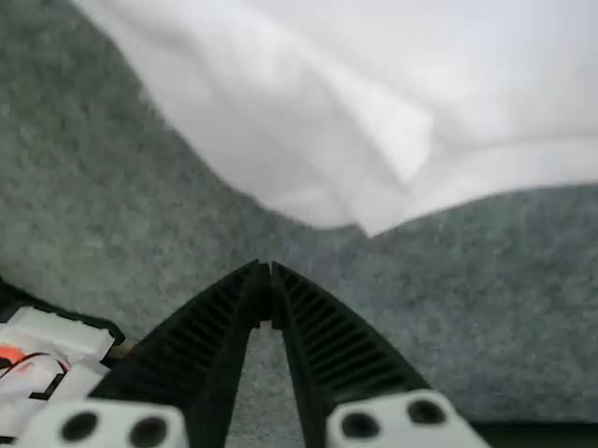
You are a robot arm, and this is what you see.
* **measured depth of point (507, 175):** 14.1 cm
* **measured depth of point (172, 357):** 9.1 cm
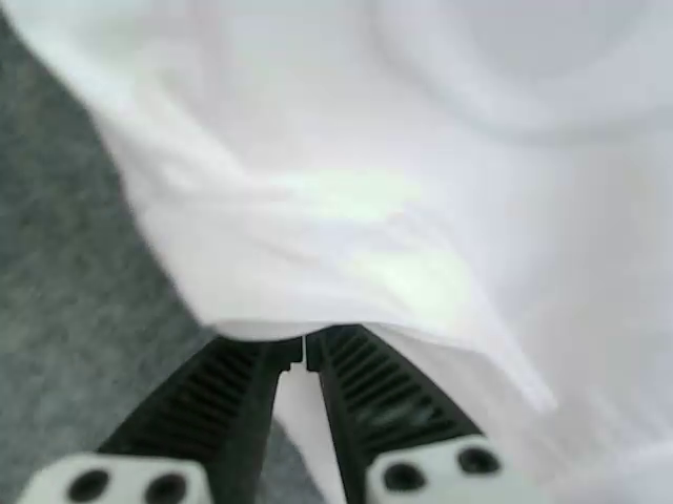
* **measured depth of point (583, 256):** 14.1 cm
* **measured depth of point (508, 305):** 14.7 cm
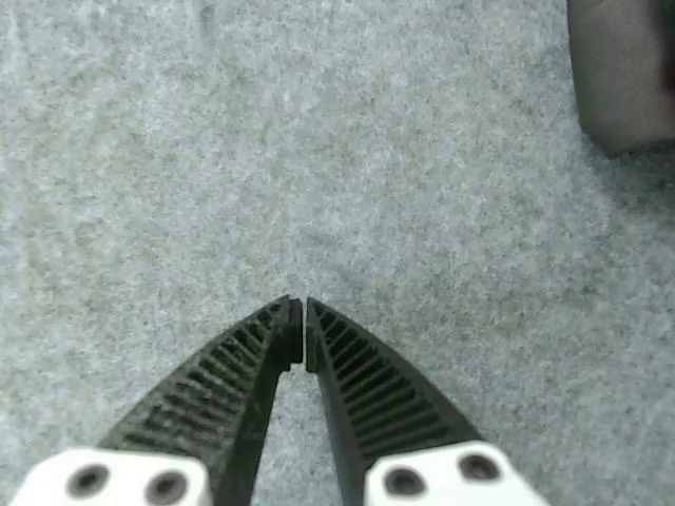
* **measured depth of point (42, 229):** 14.3 cm
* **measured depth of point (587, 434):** 13.3 cm
